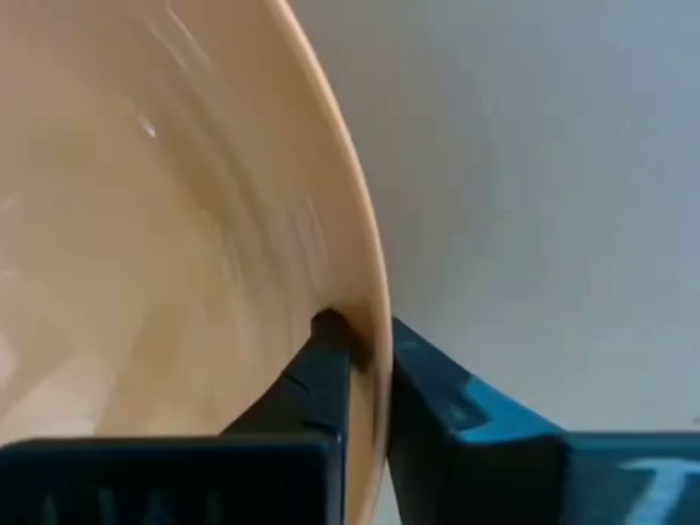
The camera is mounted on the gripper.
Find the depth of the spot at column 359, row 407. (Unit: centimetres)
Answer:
Somewhere near 9.2 centimetres.
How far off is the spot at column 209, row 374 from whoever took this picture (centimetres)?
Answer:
The camera is 13.3 centimetres from the spot at column 209, row 374.
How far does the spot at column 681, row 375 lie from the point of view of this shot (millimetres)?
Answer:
Estimated at 152 millimetres.
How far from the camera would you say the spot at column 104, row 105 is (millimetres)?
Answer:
I'd say 116 millimetres.
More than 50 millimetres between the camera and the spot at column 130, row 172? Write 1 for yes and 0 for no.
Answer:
1
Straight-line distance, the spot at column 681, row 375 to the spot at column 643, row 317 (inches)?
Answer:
Around 1.2 inches, point to point.
